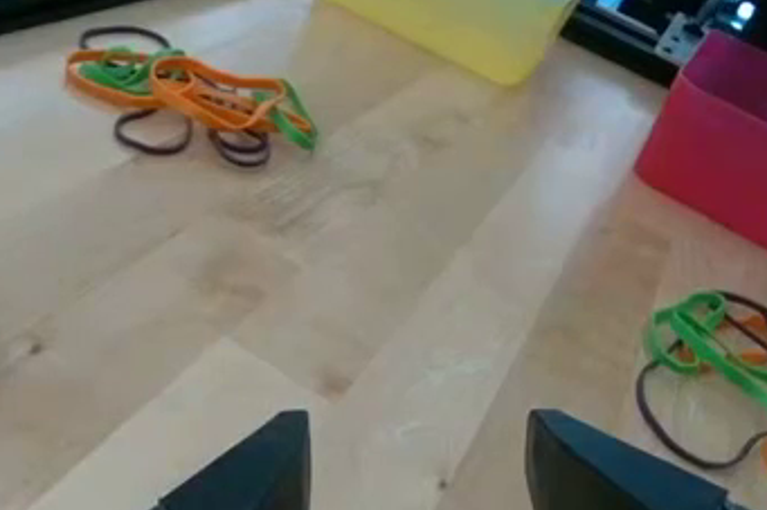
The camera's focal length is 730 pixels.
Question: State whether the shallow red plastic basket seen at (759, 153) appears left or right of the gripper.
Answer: right

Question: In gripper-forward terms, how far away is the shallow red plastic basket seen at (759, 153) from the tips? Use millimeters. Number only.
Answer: 342

